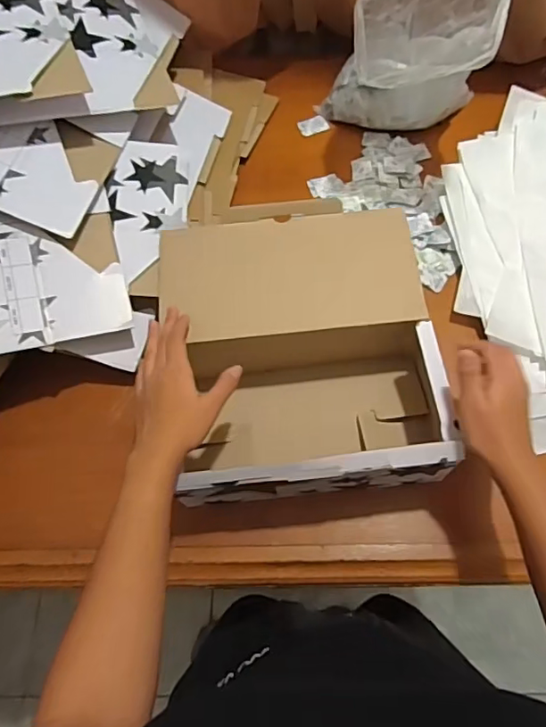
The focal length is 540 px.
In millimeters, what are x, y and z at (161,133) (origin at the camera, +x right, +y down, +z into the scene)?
(-148, -307, 715)

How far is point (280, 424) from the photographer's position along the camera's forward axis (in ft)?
2.002

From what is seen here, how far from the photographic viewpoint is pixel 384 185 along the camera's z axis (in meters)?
0.733

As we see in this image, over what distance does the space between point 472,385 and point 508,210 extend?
12.91 inches

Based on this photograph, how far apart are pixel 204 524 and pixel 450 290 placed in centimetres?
40.2

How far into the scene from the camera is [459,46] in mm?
549

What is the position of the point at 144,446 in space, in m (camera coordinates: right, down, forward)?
(-0.111, 0.072, 0.470)

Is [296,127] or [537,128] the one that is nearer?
[537,128]

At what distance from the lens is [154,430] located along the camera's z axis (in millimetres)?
479

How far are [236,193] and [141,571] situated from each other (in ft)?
1.691

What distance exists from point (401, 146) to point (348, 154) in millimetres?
76

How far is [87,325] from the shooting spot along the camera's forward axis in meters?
0.592

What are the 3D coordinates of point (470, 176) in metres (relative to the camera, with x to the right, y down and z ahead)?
(0.256, -0.242, 0.683)

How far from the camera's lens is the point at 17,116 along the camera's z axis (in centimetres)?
59.5

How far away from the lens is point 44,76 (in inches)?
22.51

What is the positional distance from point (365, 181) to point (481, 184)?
15.2 cm

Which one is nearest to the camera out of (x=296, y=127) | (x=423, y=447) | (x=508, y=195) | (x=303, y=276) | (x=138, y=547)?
(x=138, y=547)

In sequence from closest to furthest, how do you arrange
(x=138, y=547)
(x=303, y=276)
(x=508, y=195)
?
(x=138, y=547) → (x=303, y=276) → (x=508, y=195)

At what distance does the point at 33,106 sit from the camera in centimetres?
59.9

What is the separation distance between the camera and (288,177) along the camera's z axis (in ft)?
2.470

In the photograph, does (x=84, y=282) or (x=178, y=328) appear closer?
(x=178, y=328)

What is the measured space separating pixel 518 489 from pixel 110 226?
508 mm

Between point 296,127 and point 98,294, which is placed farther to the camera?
point 296,127
